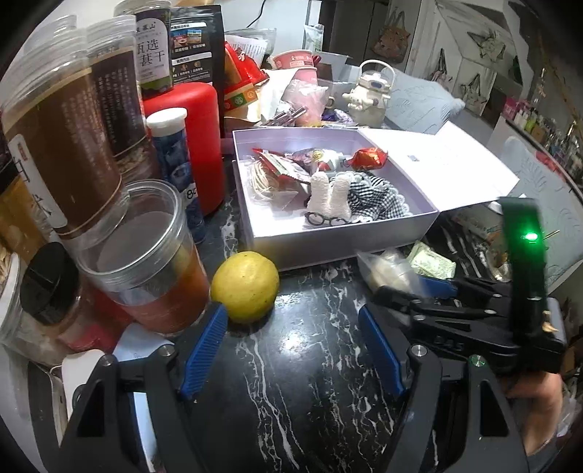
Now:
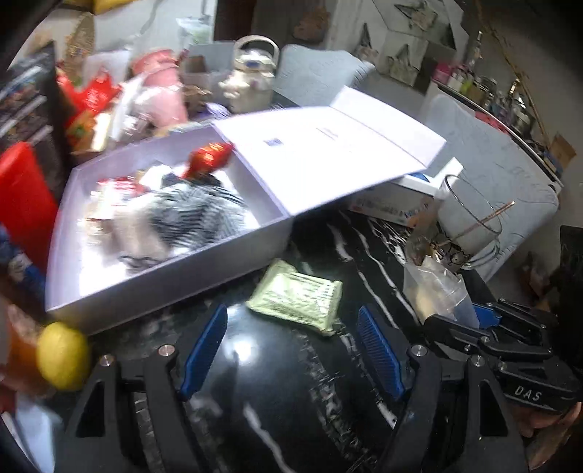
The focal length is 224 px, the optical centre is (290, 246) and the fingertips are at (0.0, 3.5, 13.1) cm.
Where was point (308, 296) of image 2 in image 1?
[440, 268]
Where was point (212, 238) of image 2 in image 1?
[385, 215]
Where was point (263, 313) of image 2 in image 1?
[418, 273]
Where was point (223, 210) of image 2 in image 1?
[396, 197]
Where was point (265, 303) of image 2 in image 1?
[416, 267]
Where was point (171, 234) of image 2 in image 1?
[359, 204]
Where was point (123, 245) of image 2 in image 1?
[315, 203]
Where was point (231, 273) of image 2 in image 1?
[394, 243]
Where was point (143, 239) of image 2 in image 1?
[338, 202]
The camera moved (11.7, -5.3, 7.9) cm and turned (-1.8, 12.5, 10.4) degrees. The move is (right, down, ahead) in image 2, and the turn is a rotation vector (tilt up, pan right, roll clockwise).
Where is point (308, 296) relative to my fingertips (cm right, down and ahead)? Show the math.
Match in image 1: (440, 268)
Lens distortion: too large to triangulate
Estimated depth ≈ 19.0 cm
Right of the camera ≈ 1.6 cm
Down from the camera ≈ 4.4 cm
Offset = (right, down, depth) - fingertips = (1.6, 4.4, 19.0) - (0.0, 3.5, 13.1) = (1.6, 0.9, 5.9) cm
Between the fingers? no
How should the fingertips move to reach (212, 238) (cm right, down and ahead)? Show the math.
Match in image 1: (385, 215)
Lens distortion: too large to triangulate
Estimated depth ≈ 19.0 cm
Right of the camera ≈ -6.9 cm
Down from the camera ≈ -0.7 cm
Offset = (right, down, depth) - fingertips = (-6.9, -0.7, 19.0) - (0.0, 3.5, 13.1) = (-6.9, -4.2, 5.9) cm
Between the fingers? no
